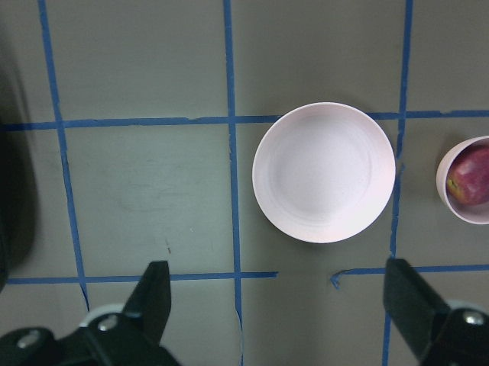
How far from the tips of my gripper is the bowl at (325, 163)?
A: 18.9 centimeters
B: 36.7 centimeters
B
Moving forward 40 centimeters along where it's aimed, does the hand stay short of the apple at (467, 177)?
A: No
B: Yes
A
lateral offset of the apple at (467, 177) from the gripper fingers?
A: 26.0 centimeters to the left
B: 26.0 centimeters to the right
B
